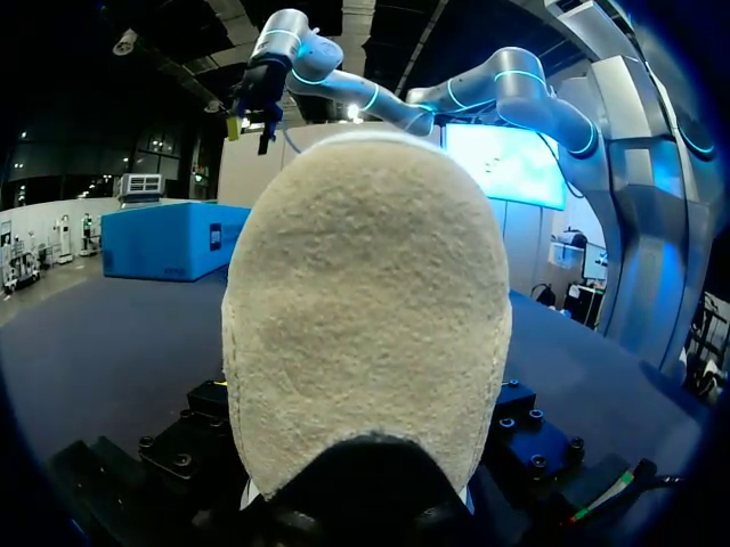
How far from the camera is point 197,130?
4.10m

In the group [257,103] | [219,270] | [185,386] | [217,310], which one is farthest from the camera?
[219,270]

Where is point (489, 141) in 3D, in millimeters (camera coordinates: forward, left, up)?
(1546, -1038, 1125)

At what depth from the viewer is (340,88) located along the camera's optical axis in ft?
1.73

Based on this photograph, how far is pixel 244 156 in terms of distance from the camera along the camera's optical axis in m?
2.22

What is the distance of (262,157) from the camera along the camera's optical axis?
221.5 cm

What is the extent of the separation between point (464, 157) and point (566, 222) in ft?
5.98

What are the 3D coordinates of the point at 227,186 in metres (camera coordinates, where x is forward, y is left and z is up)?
(2.289, 1.544, 1.055)

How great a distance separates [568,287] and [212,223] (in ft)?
9.08

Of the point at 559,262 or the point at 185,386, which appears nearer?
the point at 185,386

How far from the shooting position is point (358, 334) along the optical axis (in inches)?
1.72

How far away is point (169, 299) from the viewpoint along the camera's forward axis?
0.27 metres

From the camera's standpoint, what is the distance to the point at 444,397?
0.140 ft

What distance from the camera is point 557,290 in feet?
7.24

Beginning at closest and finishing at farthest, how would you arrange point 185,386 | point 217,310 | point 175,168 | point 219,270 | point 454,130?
point 185,386 < point 217,310 < point 219,270 < point 454,130 < point 175,168

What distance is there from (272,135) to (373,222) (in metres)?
0.47

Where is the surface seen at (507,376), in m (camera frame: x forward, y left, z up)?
(0.163, -0.120, -0.081)

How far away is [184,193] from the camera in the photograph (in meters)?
4.36

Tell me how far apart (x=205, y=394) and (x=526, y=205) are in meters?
2.70

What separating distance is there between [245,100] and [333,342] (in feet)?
1.50

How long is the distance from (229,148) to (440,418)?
3083 mm

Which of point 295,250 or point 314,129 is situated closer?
point 295,250

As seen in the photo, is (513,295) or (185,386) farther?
(513,295)
